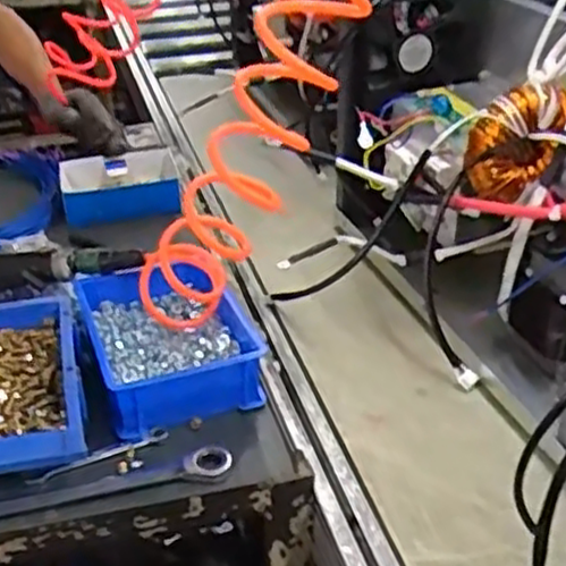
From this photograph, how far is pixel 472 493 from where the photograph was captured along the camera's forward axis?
67.0 centimetres

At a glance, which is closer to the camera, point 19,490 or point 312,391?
point 19,490

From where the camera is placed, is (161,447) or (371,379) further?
(371,379)

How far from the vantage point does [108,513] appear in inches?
25.17

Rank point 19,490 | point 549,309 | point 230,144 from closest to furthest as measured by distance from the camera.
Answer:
point 19,490 → point 549,309 → point 230,144

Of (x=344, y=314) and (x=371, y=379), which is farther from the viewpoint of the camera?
(x=344, y=314)

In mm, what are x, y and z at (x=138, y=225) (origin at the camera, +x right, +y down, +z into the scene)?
(-197, -79, 1106)

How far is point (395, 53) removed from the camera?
3.074 ft

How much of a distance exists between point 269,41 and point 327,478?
365mm

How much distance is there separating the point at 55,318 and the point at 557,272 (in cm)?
47.1

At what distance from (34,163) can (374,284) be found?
0.595 m

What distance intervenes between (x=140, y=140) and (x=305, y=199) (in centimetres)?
39.4

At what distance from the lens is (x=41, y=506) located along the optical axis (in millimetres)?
647

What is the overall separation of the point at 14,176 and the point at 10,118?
148.7 cm

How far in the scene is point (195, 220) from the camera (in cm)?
74.9

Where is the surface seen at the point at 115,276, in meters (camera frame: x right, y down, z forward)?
(-0.177, -0.007, 0.847)

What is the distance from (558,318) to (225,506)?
0.346 metres

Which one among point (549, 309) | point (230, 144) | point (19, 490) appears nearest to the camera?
point (19, 490)

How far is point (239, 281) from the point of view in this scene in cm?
97.2

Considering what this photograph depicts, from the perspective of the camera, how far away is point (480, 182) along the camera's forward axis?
2.592ft

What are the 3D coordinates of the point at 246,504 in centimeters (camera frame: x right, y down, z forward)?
(-3.0, 18.5, 66.3)

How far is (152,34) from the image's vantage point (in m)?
1.867

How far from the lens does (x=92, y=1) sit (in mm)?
2315
